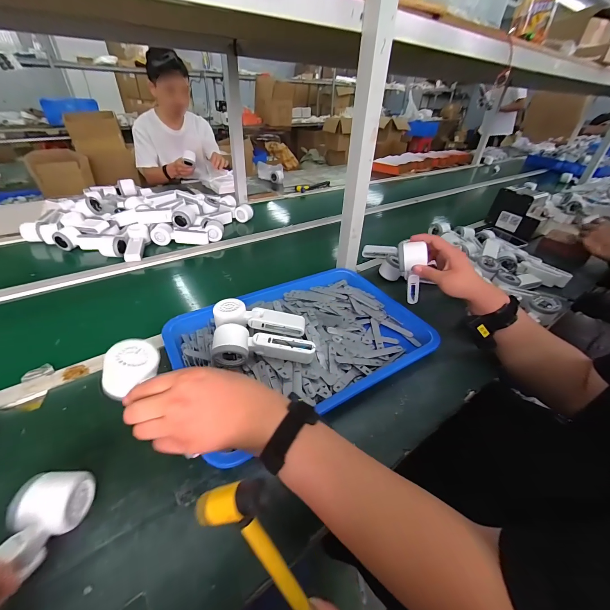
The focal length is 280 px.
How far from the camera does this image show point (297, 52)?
0.937 metres

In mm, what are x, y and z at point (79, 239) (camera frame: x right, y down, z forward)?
(-668, -194, 835)

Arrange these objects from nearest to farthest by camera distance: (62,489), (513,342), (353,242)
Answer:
1. (62,489)
2. (513,342)
3. (353,242)

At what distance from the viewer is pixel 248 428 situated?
290 millimetres

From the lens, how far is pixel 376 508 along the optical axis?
257 mm

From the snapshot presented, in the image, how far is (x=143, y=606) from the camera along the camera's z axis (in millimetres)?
285

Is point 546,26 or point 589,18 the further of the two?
point 589,18

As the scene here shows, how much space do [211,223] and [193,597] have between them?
895 mm

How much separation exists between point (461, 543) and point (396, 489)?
0.202 feet

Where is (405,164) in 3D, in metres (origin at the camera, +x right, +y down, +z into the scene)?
(0.695, -0.968, 1.938)

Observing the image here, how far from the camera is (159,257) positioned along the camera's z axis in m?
0.839

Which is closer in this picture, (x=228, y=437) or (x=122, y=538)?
(x=228, y=437)

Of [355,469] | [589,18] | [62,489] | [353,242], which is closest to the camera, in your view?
[355,469]

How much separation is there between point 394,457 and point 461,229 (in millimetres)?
880

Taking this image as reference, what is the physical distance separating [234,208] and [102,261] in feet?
1.607

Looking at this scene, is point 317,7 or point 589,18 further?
point 589,18

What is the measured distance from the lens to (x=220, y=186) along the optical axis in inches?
52.51

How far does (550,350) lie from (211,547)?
2.127 ft

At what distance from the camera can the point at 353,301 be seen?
0.670 meters

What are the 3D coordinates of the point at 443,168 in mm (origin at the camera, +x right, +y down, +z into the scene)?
(1130, -1117, 2303)

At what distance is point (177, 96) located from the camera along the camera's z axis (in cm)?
143.6

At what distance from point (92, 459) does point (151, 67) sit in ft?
5.492

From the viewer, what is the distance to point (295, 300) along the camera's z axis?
657 millimetres
